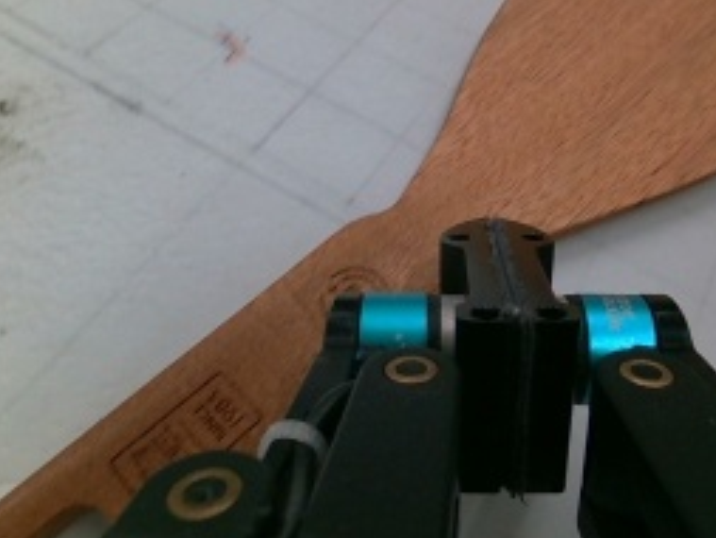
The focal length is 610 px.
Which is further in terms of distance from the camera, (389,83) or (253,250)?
(389,83)

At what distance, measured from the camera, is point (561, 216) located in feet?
0.351

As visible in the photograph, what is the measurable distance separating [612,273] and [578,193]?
0.058 feet

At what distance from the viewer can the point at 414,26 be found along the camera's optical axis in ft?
0.488

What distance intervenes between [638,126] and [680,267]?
0.031 m

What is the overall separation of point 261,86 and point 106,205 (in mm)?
42

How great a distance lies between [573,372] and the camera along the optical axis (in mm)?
73

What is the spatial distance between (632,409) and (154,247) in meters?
0.089

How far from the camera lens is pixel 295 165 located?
5.05 inches

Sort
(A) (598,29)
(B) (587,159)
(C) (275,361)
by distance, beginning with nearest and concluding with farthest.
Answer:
1. (C) (275,361)
2. (B) (587,159)
3. (A) (598,29)

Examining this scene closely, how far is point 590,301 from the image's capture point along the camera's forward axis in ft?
0.260

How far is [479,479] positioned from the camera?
0.252 ft

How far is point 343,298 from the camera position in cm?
8.4

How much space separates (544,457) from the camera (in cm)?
7.6

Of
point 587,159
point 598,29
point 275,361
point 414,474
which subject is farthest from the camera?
point 598,29

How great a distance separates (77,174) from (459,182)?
7.5 cm

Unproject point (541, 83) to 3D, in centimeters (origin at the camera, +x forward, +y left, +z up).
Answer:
(12.7, -4.0, 4.0)

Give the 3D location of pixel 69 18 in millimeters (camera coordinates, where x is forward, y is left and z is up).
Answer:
(147, 66, 58)

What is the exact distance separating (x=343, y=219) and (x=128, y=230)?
4.0 centimetres

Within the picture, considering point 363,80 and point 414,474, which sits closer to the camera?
point 414,474

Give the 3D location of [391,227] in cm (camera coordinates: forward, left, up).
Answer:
(10.5, -0.6, 0.7)

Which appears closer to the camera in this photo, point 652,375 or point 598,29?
point 652,375

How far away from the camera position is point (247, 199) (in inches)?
4.88
